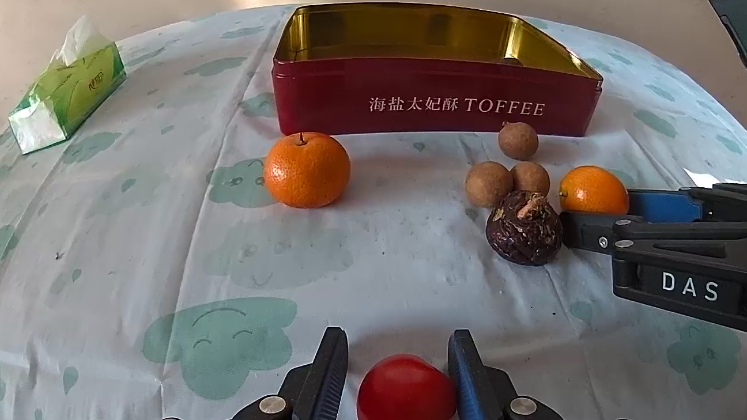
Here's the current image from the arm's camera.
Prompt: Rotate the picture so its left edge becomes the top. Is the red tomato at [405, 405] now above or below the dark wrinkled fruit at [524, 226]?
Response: above

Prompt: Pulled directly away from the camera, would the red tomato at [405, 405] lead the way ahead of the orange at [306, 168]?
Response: no

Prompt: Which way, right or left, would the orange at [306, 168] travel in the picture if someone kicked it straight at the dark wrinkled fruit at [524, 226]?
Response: right

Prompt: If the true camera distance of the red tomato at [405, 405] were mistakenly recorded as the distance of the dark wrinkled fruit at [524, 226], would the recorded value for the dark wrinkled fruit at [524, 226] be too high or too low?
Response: too low

